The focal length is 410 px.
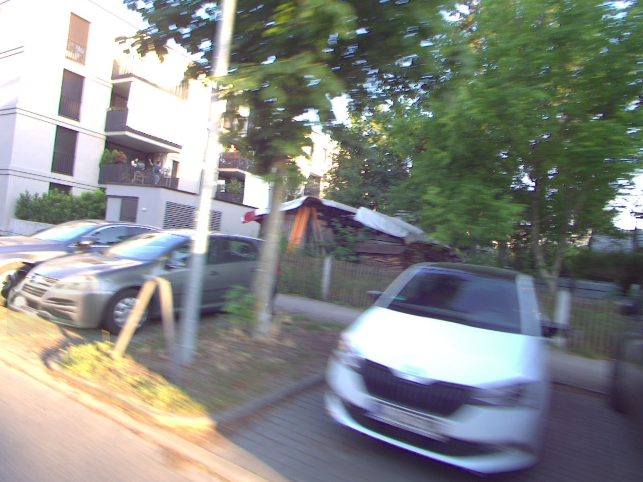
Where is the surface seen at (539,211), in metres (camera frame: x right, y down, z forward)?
(6.59, -0.86, 12.27)

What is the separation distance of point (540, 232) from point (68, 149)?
23.3m

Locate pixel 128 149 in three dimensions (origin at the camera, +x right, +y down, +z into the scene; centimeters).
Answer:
(-1237, -562, 2718)

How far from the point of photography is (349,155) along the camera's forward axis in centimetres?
663

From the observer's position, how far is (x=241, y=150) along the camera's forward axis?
585 centimetres

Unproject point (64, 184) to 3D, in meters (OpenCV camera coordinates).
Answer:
(-13.71, -2.92, 22.71)

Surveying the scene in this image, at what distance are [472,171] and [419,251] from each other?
151 inches

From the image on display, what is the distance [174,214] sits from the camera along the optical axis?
15493 mm

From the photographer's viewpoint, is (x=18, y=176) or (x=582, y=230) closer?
(x=582, y=230)

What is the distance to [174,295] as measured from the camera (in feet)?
20.3

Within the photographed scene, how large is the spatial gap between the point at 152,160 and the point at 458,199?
22.2 m

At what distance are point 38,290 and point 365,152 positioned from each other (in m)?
4.97

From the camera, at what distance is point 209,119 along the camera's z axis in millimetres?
4561

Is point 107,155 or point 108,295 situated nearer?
point 108,295

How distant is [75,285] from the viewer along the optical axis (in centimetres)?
541

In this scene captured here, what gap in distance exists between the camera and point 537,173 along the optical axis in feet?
36.2

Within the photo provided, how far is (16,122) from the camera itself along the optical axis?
20.7m

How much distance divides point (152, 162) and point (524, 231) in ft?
76.1

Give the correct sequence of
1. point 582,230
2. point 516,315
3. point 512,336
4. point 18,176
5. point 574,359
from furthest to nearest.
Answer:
point 18,176 → point 582,230 → point 574,359 → point 516,315 → point 512,336

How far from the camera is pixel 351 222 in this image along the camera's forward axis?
16.4m

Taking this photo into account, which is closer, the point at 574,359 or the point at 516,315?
the point at 516,315

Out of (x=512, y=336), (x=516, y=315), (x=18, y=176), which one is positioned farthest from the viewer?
(x=18, y=176)

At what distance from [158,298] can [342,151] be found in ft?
11.5
